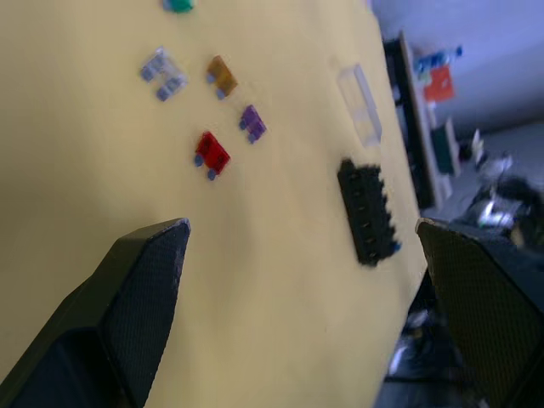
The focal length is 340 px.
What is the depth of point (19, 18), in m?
0.103
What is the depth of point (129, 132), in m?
0.129
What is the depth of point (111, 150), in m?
0.120
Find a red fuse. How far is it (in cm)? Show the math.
Pixel: (211, 155)
Edge pixels: (198, 143), (222, 168)
Size in pixels = √((222 − 198)² + (168 − 143)²) = 35 px
Real size ≈ 1.8 cm
Distance = focal length × real size / size in pixels = 340 × 1.8 / 35 = 17.5 cm
